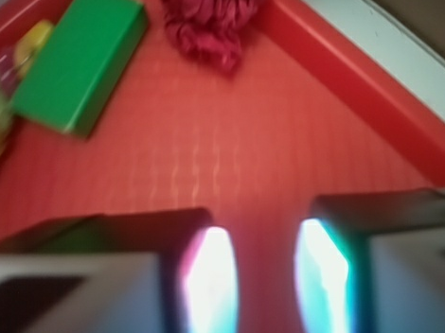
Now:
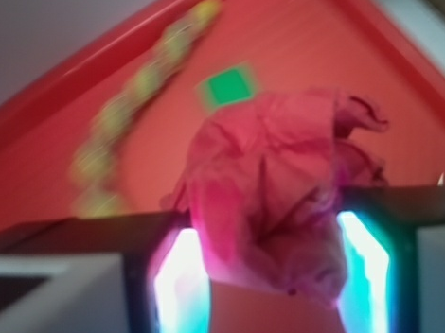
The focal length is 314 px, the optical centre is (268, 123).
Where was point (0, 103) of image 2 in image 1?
out of view
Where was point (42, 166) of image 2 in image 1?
out of view
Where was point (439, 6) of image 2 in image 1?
out of view
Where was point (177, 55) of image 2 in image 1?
out of view
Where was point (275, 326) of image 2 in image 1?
out of view
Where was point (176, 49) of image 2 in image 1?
out of view
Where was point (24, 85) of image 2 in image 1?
out of view
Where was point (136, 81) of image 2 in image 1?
out of view
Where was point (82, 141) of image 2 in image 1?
out of view
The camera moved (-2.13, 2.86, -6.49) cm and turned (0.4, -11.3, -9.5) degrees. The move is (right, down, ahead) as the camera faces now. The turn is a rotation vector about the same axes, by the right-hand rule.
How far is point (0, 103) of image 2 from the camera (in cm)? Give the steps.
Match in image 1: out of view, so can't triangulate
Depth ≈ 19.2 cm
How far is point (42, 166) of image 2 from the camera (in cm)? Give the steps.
Match in image 1: out of view, so can't triangulate
Depth ≈ 18.9 cm
